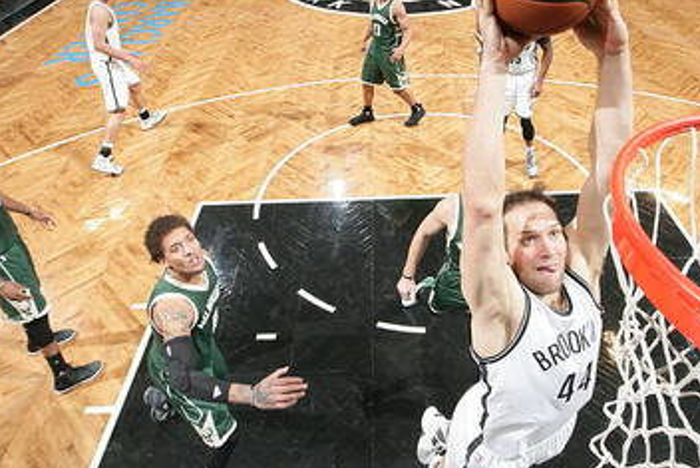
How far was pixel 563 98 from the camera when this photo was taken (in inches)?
278

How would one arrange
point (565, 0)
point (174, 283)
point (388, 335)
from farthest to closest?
point (388, 335) > point (174, 283) > point (565, 0)

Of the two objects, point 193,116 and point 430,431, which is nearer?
point 430,431

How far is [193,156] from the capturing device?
21.0ft

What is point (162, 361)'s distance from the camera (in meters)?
2.79

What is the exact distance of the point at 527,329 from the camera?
1.79 meters

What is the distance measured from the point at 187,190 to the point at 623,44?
4.76m

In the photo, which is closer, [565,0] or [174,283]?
[565,0]

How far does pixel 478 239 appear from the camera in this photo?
59.3 inches

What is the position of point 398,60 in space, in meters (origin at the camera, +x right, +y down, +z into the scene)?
(0.51, -1.80, 6.03)

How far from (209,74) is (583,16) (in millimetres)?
7236

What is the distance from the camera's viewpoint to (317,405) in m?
3.76

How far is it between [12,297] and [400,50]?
13.4ft

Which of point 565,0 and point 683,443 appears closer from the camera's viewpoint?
point 565,0

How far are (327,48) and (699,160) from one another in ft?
17.6

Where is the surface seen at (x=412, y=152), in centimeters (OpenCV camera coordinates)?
(67, -87, 618)

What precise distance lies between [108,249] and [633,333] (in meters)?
4.18

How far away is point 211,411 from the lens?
2978 millimetres

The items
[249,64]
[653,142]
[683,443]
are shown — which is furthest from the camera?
[249,64]

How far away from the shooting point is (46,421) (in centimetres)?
384

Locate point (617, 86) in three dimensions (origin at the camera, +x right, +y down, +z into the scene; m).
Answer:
(0.85, -0.47, 1.82)

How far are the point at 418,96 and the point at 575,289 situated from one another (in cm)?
563

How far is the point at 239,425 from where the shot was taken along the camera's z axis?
3.69m
